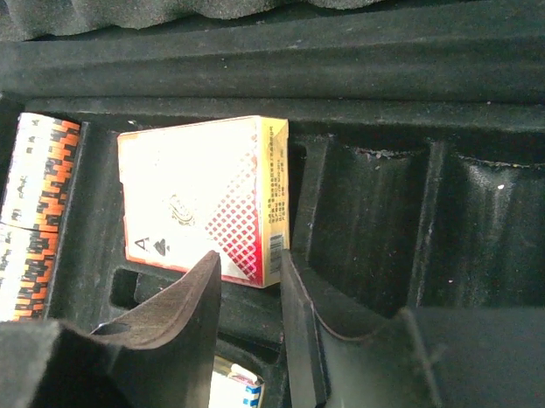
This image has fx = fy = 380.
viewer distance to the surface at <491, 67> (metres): 0.114
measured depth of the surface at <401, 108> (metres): 0.136
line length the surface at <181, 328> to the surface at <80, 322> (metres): 0.183
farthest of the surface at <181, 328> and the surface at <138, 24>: surface at <138, 24>
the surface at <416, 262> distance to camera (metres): 0.140
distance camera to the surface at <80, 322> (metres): 0.218
